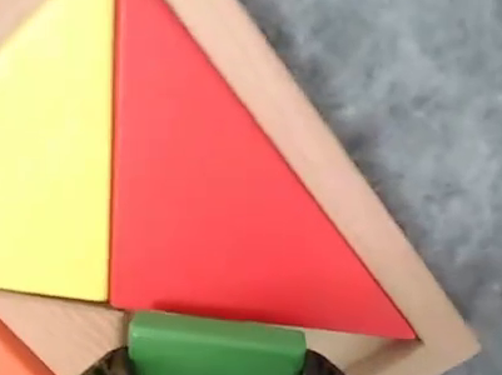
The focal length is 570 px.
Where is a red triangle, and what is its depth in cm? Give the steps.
Location: (214, 218)
Edges: (110, 276), (276, 151)
Size in the image = sqrt((276 - 110)^2 + (276 - 151)^2) = 208 px
Real size ≈ 4.6 cm
Depth = focal length * real size / size in the image = 570 * 4.6 / 208 = 12.6 cm
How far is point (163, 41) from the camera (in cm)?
10.6
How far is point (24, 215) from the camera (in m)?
0.124
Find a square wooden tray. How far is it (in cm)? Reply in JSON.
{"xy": [425, 339], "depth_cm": 13.5}
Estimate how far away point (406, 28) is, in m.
0.114
